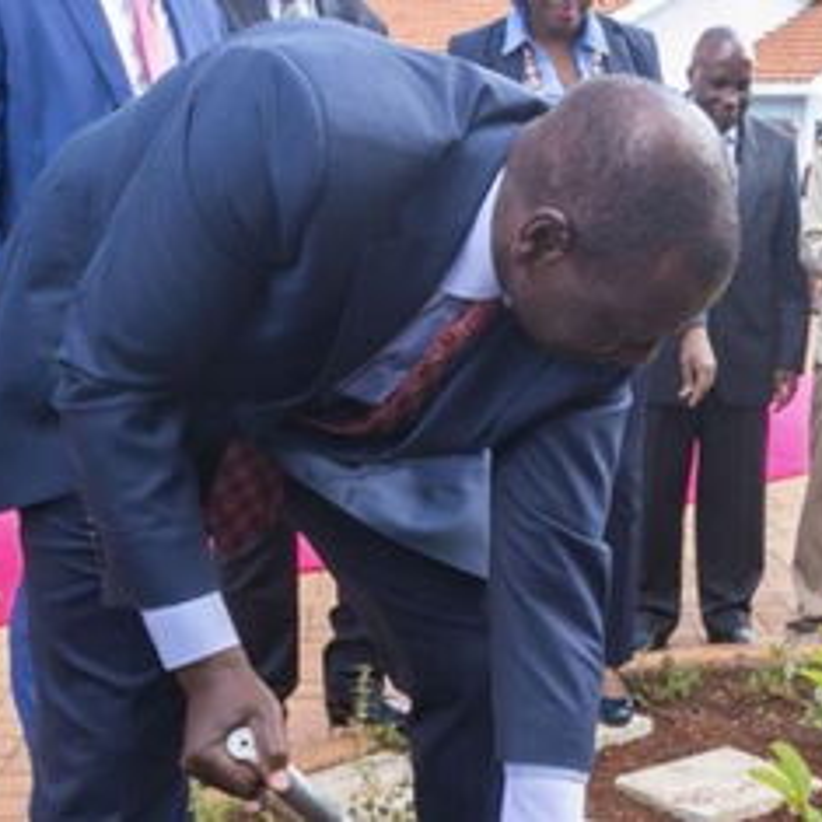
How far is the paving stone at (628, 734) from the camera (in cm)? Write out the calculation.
Endpoints: (595, 738), (654, 723)
Physical size ≈ 13.9 cm
Size in the image = √((654 - 595)² + (738 - 723)²) = 61 px
Focal length ≈ 1580 px
Depth = focal length · physical size / size in the image = 1580 · 13.9 / 61 = 360.0 cm
